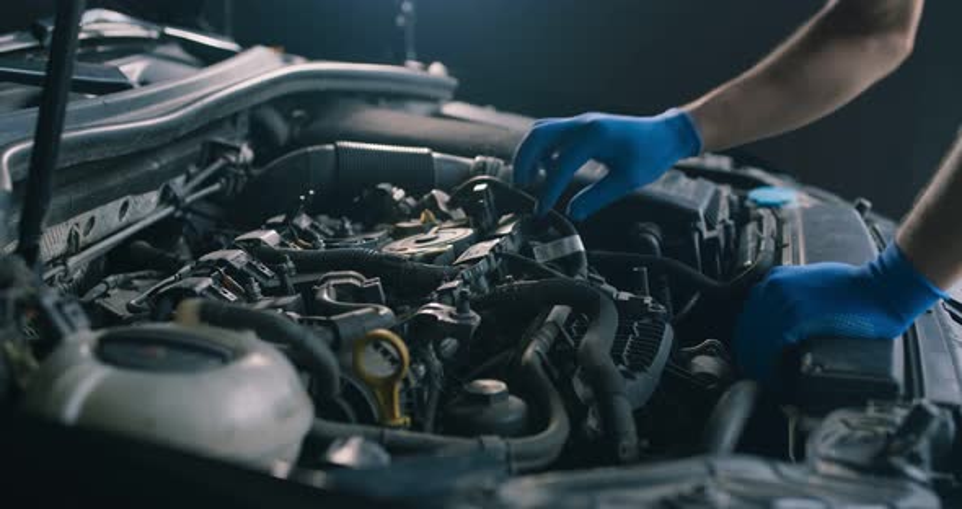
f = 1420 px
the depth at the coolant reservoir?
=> about 34.1 inches
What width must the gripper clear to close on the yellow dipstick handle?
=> about 1.3 inches
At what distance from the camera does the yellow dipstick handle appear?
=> about 40.6 inches
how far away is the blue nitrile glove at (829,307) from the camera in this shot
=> about 46.4 inches
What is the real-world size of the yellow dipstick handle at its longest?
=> about 2.8 inches
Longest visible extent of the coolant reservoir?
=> about 6.7 inches
